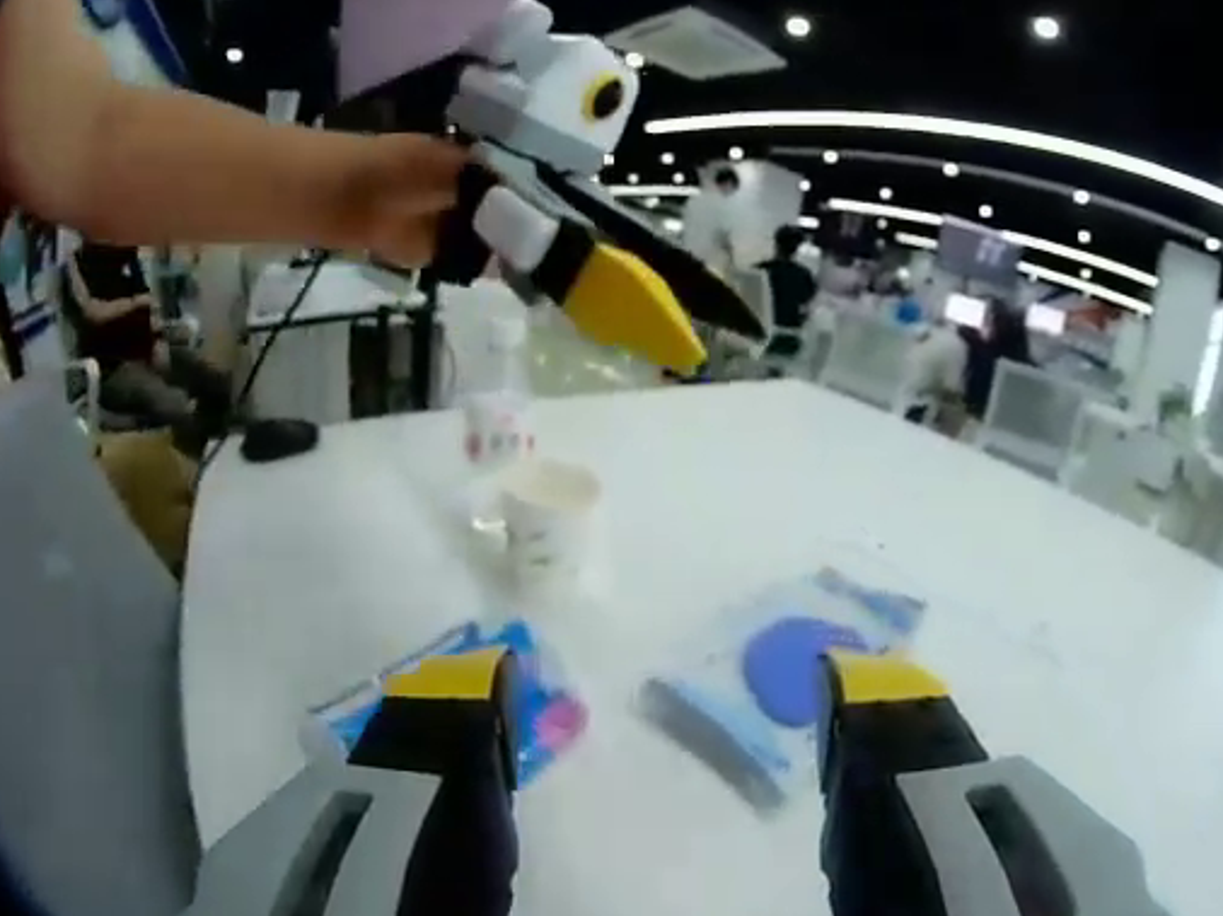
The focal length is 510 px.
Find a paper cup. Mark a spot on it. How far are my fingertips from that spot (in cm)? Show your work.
Where the fingertips would meet: at (706, 643), depth ≈ 12.8 cm
Paper cup: at (547, 496), depth ≈ 33.5 cm
Ahead = object depth - fingertip depth = 33.5 - 12.8 = 20.7 cm
Right of the fingertips ≈ -8.9 cm
Down from the fingertips ≈ -1.3 cm
Straight-line distance = sqrt(ahead^2 + right^2 + down^2) = sqrt(20.7^2 + (-8.9)^2 + (-1.3)^2) = 22.6 cm
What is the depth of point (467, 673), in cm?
9.0
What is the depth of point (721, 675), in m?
0.29
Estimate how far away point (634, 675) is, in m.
0.29
